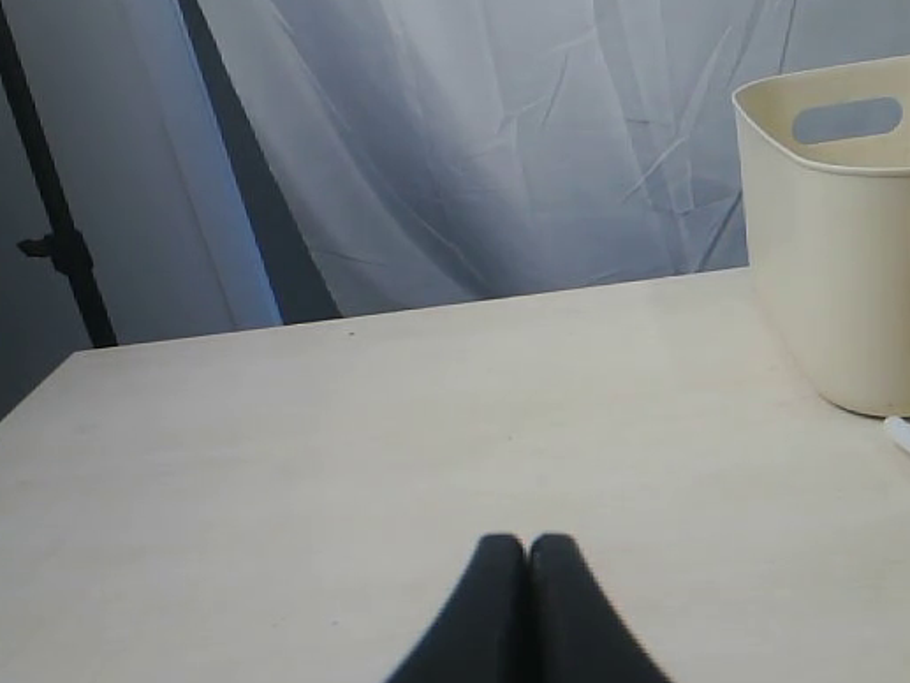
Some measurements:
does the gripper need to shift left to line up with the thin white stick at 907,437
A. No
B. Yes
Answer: A.
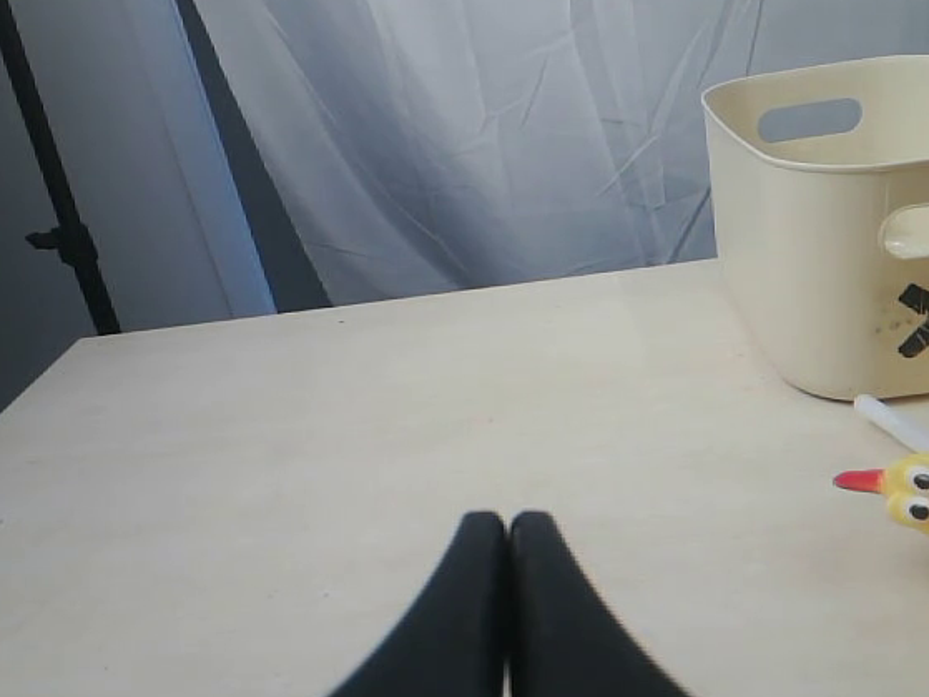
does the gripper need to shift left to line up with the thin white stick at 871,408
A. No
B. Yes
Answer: A.
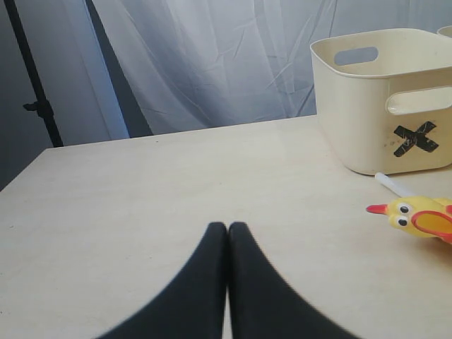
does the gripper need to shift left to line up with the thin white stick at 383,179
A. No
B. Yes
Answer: A.
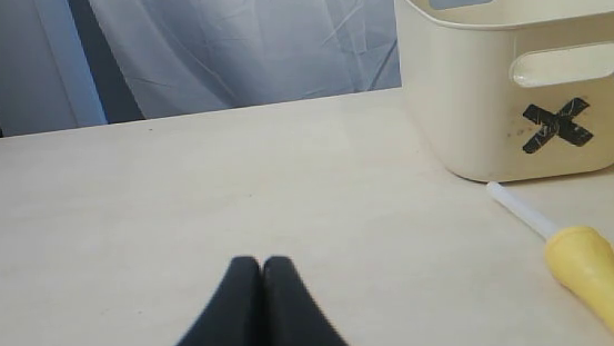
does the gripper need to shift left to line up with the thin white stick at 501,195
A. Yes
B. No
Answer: B.
